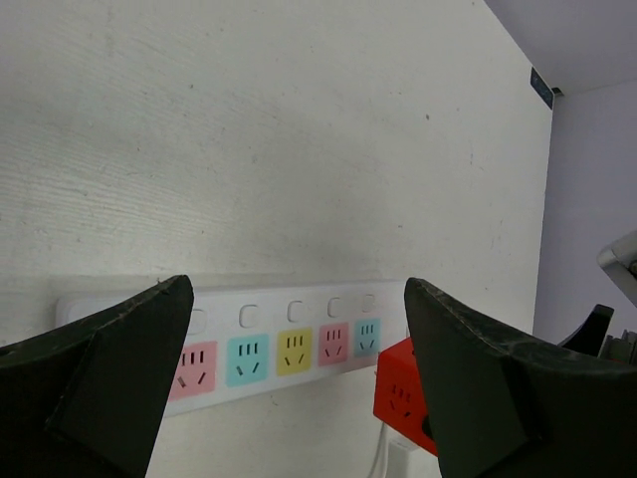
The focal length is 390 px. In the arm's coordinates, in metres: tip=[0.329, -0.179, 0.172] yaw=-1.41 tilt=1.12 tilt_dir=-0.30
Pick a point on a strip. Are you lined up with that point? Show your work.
Strip: at (284, 344)
Going straight down, the gripper lands at: (150, 276)
Gap right in the image ≈ 0.091 m
Gap up in the image ≈ -0.051 m
Image right, in the arm's axes = (cos(yaw), sin(yaw)) = (cos(-1.41), sin(-1.41)) = (0.160, -0.987)
Image up, in the arm's axes = (-sin(yaw), cos(yaw)) = (0.987, 0.160)
Move = gap right × image right + gap up × image up = 0.091 × (0.160, -0.987) + (-0.051) × (0.987, 0.160) = (-0.036, -0.098) m
New position = tip + move = (0.329, -0.179) + (-0.036, -0.098) = (0.293, -0.277) m
Length of the move = √((-0.036)² + (-0.098)²) = 0.104 m
Lined up (within 0.02 m)? 0.104 ≥ 0.02, so no
